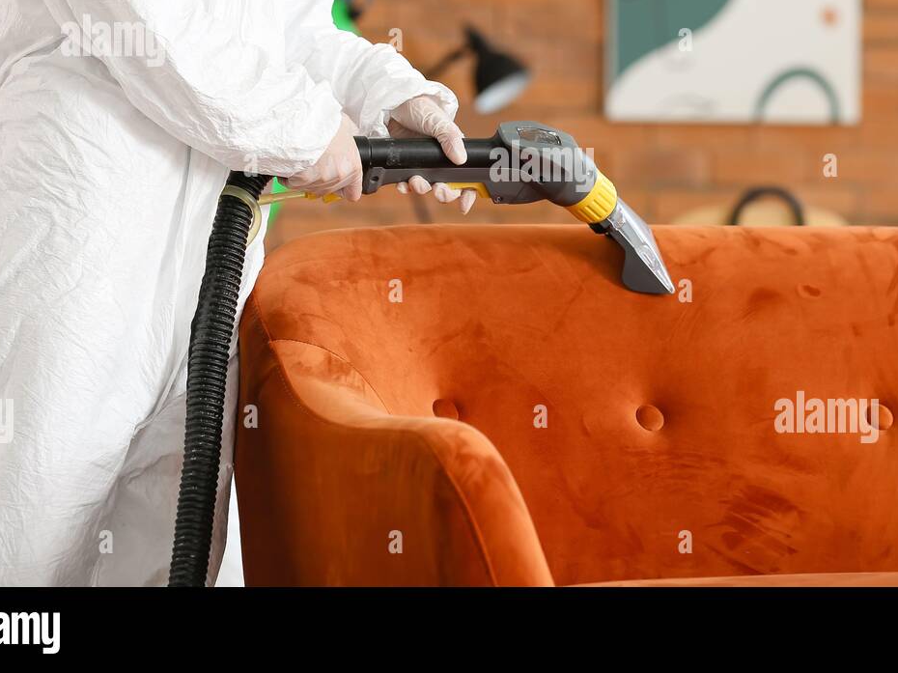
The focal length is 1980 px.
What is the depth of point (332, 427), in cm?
211.9
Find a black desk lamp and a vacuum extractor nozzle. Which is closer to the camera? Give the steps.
Black desk lamp: pixel (487, 71), depth: about 447.5 cm
Vacuum extractor nozzle: pixel (524, 182), depth: about 240.3 cm
Comparison: 240.3 < 447.5
Answer: vacuum extractor nozzle
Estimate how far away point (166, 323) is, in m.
2.352
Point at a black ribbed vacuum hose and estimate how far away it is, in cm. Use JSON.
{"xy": [210, 380], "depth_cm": 224.4}
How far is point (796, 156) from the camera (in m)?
4.903
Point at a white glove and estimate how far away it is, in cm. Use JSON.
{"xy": [440, 129], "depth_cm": 243.6}
